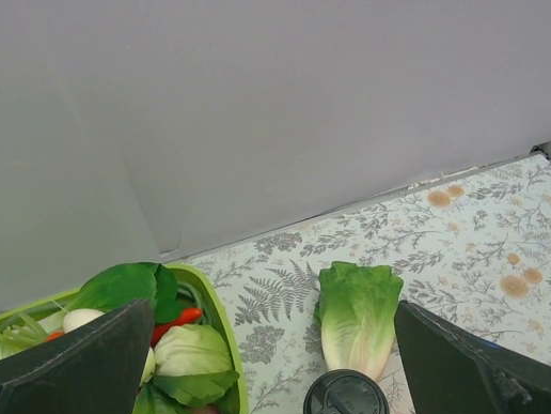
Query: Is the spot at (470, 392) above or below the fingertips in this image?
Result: below
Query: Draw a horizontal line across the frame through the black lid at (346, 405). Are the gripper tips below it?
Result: no
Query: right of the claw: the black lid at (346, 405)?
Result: yes
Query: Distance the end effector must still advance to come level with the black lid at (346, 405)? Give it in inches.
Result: 3.2 inches
